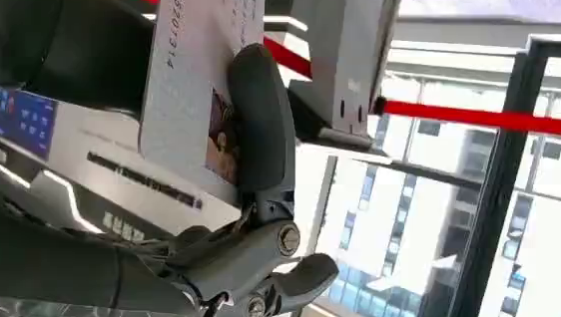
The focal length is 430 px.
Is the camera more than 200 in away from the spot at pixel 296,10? No
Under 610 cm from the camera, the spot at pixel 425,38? Yes
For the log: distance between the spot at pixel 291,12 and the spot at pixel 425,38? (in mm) 1035 mm
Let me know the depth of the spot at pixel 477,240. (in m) 3.210 m
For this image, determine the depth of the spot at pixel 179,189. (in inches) 149.0 in
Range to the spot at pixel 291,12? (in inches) 129.6 in
